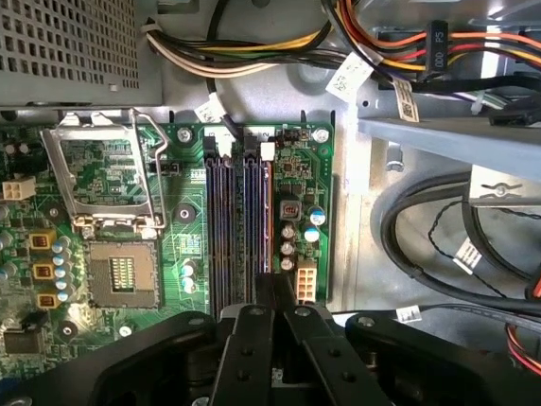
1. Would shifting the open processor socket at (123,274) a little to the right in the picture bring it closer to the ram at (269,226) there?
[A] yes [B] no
[A]
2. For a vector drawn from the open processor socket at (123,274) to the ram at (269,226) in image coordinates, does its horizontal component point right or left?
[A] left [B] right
[B]
